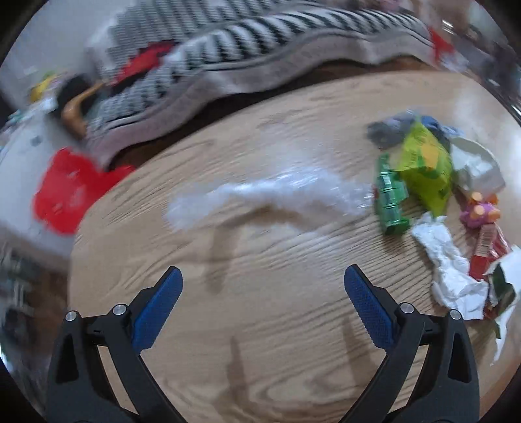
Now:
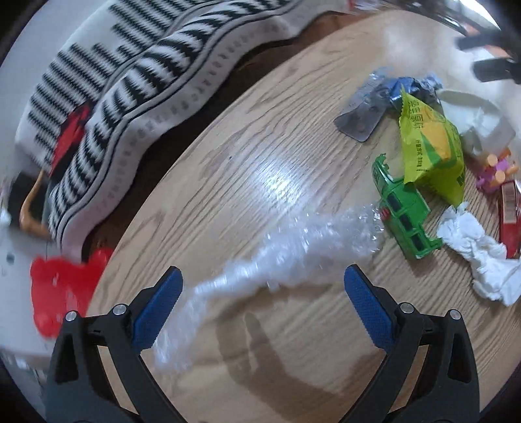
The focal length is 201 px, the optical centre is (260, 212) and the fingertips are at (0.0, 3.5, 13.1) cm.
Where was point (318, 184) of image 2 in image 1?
[338, 161]
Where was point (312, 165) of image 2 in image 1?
[338, 149]
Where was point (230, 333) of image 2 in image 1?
[224, 240]
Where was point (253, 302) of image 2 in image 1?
[255, 219]
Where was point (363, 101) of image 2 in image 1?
[393, 124]
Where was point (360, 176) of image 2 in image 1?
[368, 168]
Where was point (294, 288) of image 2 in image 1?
[291, 216]
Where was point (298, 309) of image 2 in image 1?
[287, 236]
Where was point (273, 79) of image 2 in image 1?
[337, 86]
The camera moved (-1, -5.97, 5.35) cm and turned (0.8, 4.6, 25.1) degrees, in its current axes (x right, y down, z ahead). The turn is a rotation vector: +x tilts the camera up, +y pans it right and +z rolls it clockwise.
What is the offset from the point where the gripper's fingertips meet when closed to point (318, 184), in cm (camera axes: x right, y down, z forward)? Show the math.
In image 1: (338, 161)
Lens distortion: too large to triangulate
Depth ≈ 16.4 cm
Right of the camera ≈ 4.9 cm
Down from the camera ≈ -2.4 cm
Offset = (right, down, depth) - fingertips = (4.9, -2.4, 16.4) - (0.0, 3.5, 13.1) = (4.9, -5.9, 3.3) cm
Between the fingers? no
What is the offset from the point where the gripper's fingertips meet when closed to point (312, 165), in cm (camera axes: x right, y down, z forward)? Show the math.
In image 1: (338, 149)
Lens distortion: too large to triangulate
Depth ≈ 17.1 cm
Right of the camera ≈ 4.6 cm
Down from the camera ≈ -4.1 cm
Offset = (right, down, depth) - fingertips = (4.6, -4.1, 17.1) - (0.0, 3.5, 13.1) = (4.6, -7.6, 4.0) cm
Between the fingers? no
